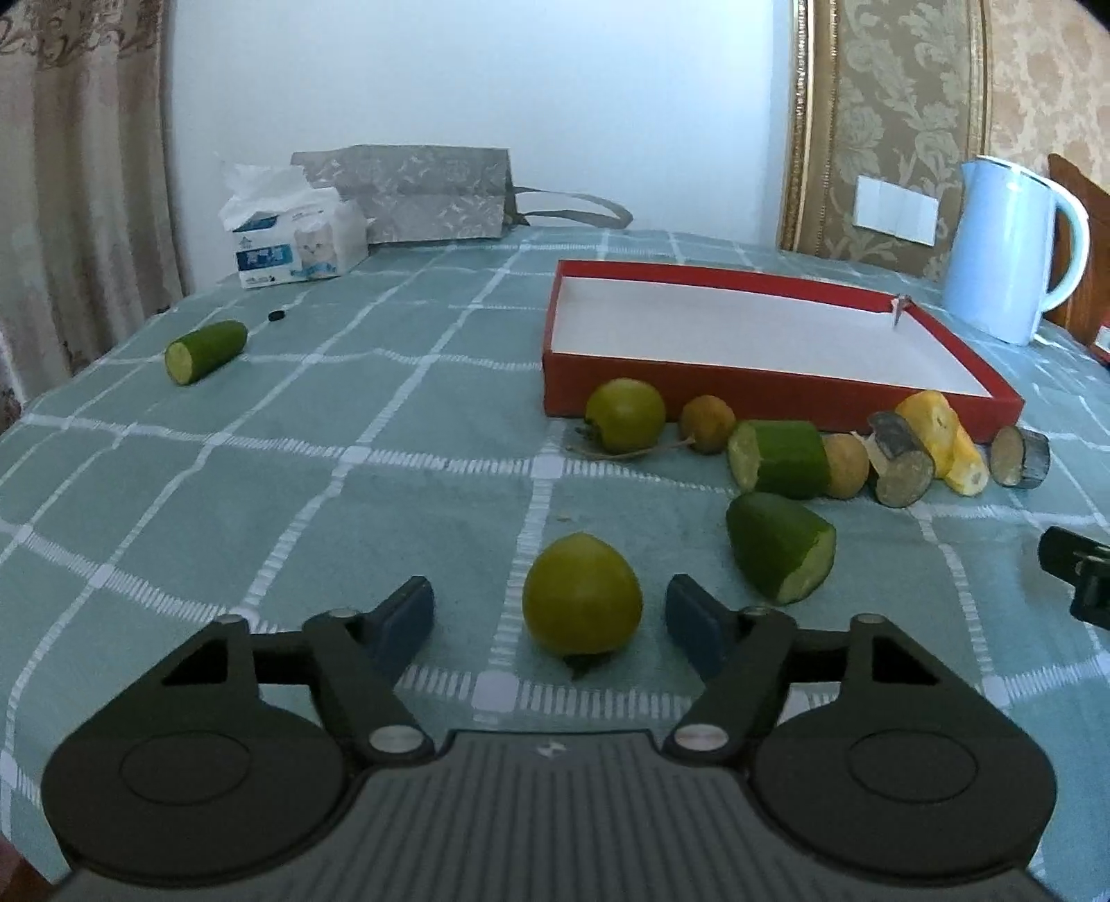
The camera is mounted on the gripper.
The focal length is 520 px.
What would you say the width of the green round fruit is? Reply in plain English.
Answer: The green round fruit is approximately 3.4 cm in width.
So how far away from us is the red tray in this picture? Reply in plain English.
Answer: The range from the camera to the red tray is 24.6 cm.
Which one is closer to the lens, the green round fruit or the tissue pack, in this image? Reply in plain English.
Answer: In this photo, of the green round fruit and the tissue pack, the one closer to the camera is the green round fruit.
